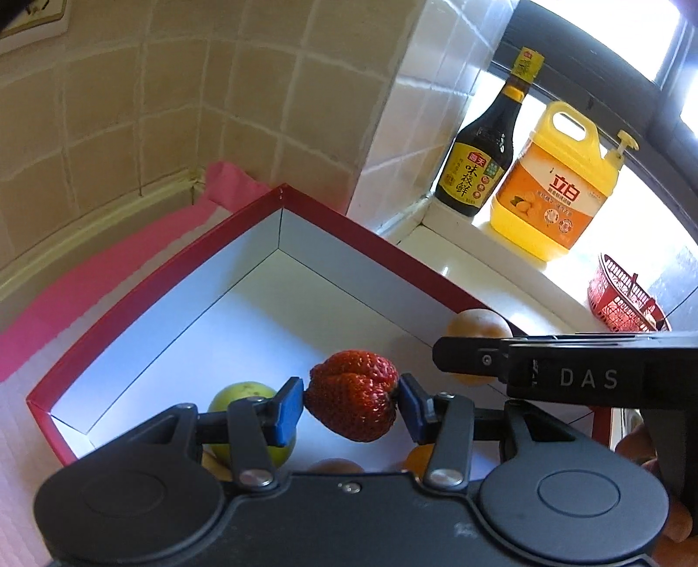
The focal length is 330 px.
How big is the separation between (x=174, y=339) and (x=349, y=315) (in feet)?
0.431

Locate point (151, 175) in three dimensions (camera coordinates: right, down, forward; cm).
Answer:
(-20.0, -12.9, 26.7)

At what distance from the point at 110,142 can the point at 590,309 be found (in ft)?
2.085

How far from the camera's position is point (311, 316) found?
0.803 feet

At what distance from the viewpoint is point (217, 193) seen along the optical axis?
0.290 meters

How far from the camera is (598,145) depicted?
1.005ft

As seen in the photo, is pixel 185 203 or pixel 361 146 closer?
pixel 361 146

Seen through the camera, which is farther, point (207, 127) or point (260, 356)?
point (207, 127)

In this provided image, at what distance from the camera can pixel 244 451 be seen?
2.69 inches

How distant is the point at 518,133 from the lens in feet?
1.219

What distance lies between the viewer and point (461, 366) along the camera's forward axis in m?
0.146

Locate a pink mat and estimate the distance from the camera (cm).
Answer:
[87, 279], 21.0 cm

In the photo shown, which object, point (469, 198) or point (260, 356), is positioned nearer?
point (260, 356)

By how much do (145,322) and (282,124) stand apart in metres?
0.186

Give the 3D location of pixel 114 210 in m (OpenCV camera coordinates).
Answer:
(-0.228, -0.089, 0.247)

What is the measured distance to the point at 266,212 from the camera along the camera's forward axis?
226 mm

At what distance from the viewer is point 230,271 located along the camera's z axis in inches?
8.87

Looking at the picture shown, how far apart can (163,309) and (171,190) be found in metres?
0.188
